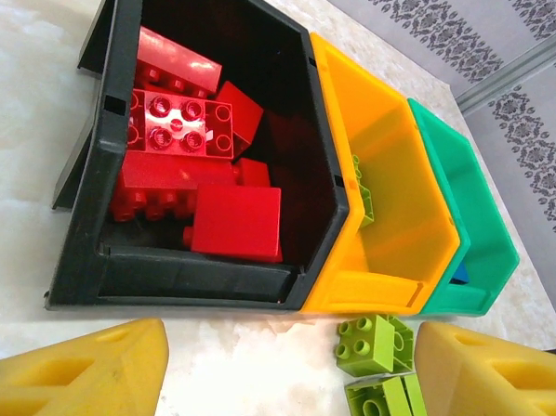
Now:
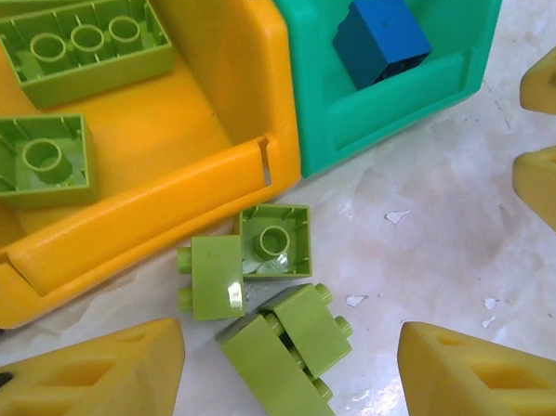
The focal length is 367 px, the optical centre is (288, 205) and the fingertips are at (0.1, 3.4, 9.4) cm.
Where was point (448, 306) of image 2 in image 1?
out of view
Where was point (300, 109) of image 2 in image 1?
[442, 278]
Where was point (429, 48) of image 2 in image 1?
[468, 280]
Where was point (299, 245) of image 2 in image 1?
[407, 351]
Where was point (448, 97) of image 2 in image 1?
[471, 310]
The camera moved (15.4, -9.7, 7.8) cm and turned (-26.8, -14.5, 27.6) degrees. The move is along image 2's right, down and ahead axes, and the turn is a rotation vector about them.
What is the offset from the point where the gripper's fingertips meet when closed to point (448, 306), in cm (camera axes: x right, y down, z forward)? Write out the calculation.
In image 1: out of view, so can't triangulate
Estimated depth ≈ 19.6 cm
Right of the camera = (x - centre x) · depth / focal length = (448 - 288) · 19.6 / 367 = 8.5 cm
Down from the camera = (y - centre y) · depth / focal length = (306 - 205) · 19.6 / 367 = 5.4 cm
Offset = (right, down, depth) - fingertips = (8.5, 5.4, 19.6) - (0.1, 3.4, 9.4) = (8.4, 2.0, 10.2) cm
If I closed now, would that point be between the fingertips? no
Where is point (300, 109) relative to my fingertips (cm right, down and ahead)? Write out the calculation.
In image 1: (442, 278)
Lens distortion: small
Corrected for the turn = (442, 278) rotated by (26.8, 14.5, -27.6) degrees = (557, -22)
Parallax in x = 557 - 300 = 257 px
Pixels from centre = 557 - 288 = 269 px
Depth = (focal length · move right - pixels from centre · move ahead) / parallax = (367 · 15.4 - 269 · 7.8) / 257 = (5651.8 - 2098.2) / 257 = 3553.6 / 257 = 13.8 cm
Right of the camera = (x - centre x) · depth / focal length = (300 - 288) · 13.8 / 367 = 0.5 cm
Down from the camera = (y - centre y) · depth / focal length = (109 - 205) · 13.8 / 367 = -3.6 cm
Offset = (right, down, depth) - fingertips = (0.5, -3.6, 13.8) - (0.1, 3.4, 9.4) = (0.4, -7.0, 4.4) cm
If I closed now, would that point be between the fingertips? no
